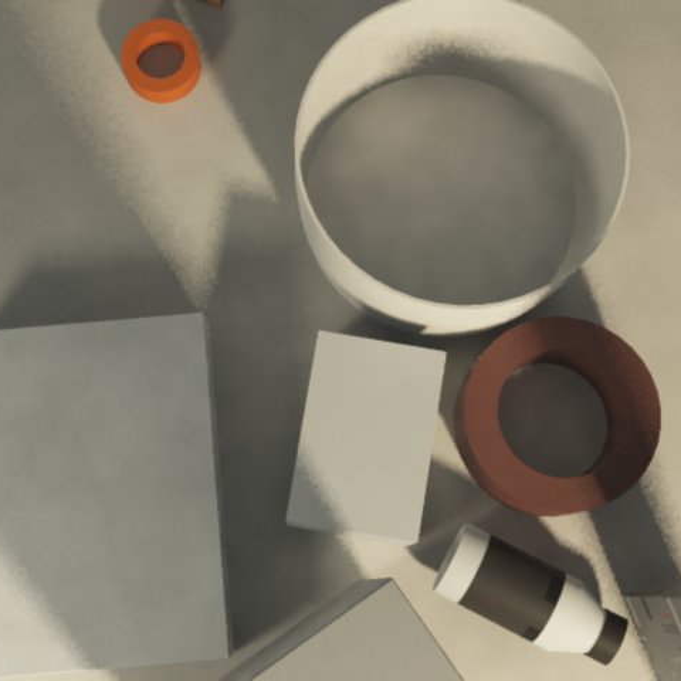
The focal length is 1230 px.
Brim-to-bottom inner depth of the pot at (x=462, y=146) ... 101 mm
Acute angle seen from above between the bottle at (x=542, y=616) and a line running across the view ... 27 degrees
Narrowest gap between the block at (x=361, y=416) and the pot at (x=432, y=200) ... 16 mm
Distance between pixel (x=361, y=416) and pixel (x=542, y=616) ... 153 mm
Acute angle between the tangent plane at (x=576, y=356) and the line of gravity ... 2 degrees
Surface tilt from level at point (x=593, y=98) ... 89 degrees
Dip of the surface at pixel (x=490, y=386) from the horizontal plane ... 0 degrees
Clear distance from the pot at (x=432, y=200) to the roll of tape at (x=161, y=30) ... 88 mm
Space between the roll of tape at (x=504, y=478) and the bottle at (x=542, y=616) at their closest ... 22 mm
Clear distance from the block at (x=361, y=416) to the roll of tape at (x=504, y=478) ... 16 mm
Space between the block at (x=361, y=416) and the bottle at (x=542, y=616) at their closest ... 24 mm
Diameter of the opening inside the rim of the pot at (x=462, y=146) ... 183 mm
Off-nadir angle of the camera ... 11 degrees
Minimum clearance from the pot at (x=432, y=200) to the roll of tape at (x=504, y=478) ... 6 mm
